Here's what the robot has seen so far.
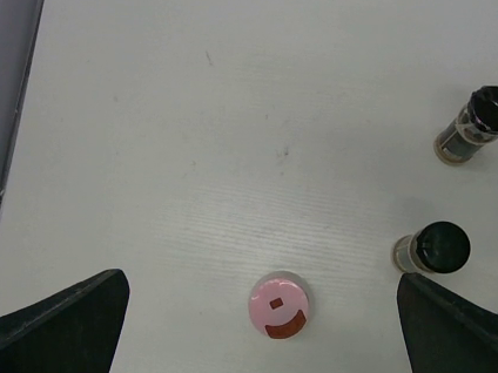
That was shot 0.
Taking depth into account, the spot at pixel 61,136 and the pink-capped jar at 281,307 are 12.2 inches apart.
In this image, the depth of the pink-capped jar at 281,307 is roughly 13.4 inches.
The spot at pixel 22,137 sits 20.0 inches from the camera.
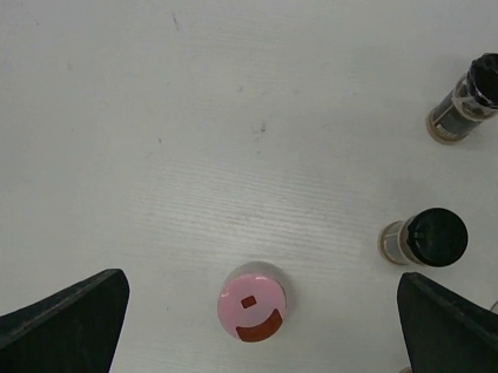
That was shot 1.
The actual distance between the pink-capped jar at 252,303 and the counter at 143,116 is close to 8.7 inches.
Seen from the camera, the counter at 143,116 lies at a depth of 17.3 inches.
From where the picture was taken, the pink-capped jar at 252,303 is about 11.8 inches away.
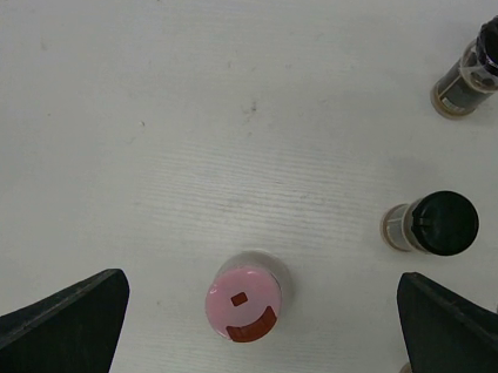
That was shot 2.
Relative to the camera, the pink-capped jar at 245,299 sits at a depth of 10.9 inches.
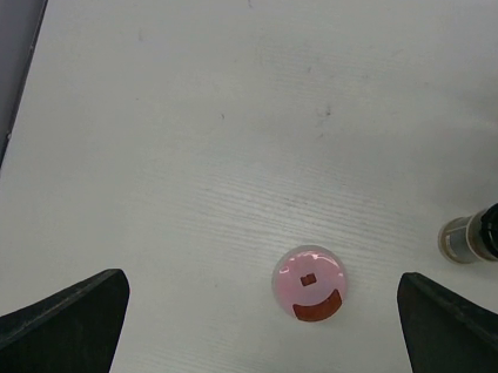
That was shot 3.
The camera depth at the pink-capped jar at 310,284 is 11.3 inches.
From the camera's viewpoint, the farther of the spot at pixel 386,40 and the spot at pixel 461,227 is the spot at pixel 386,40.
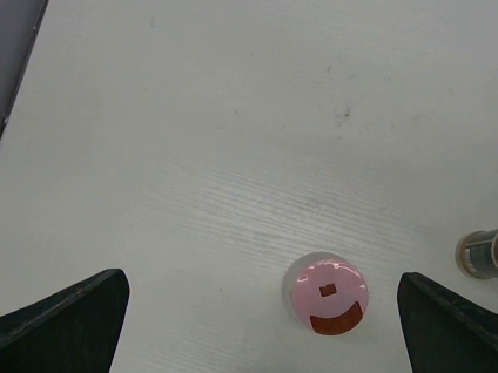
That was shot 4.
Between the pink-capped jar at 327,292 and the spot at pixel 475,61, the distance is 10.3 inches.
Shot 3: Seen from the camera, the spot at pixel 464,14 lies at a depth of 16.5 inches.
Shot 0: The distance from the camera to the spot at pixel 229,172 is 18.8 inches.
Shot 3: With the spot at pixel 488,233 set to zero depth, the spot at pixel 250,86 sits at 5.8 inches.
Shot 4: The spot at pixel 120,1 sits 17.2 inches from the camera.
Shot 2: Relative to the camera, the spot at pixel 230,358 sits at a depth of 14.8 inches.
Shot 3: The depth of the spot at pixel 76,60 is 18.0 inches.
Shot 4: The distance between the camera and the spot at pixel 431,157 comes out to 15.1 inches.
